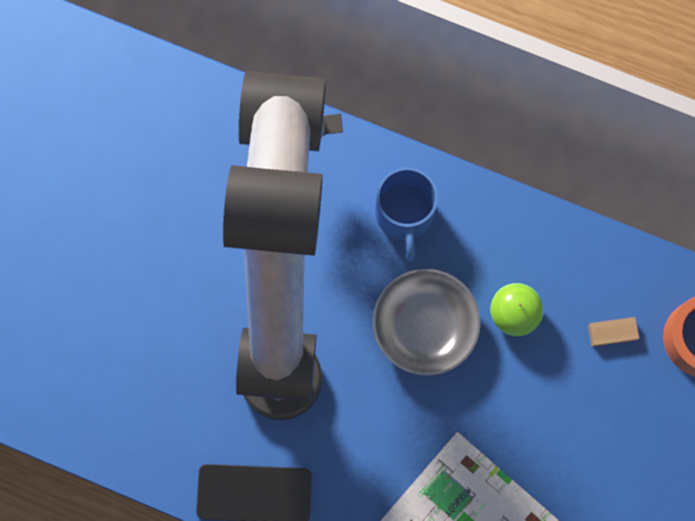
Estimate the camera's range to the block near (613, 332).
1.8m
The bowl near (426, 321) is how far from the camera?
1.8m
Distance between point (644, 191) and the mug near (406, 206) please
0.4m
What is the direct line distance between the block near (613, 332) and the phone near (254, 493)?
0.5m
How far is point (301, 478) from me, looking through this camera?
1.8m
